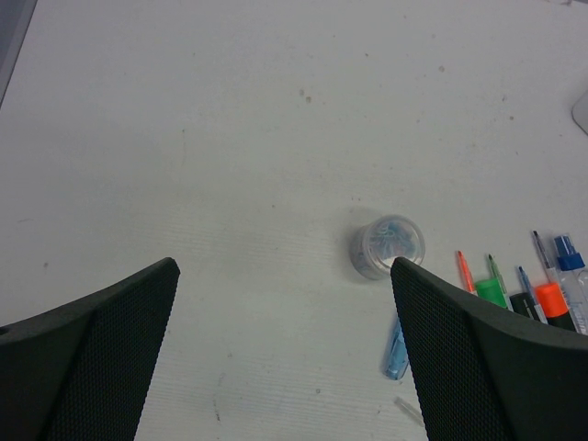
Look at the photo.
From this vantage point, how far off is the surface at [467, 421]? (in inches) 3.4 in
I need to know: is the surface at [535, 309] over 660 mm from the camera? no
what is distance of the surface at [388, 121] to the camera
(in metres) 0.421 m
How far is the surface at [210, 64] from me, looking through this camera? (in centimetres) 40.2 cm
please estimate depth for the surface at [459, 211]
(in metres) 0.411 m
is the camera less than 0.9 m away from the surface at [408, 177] yes
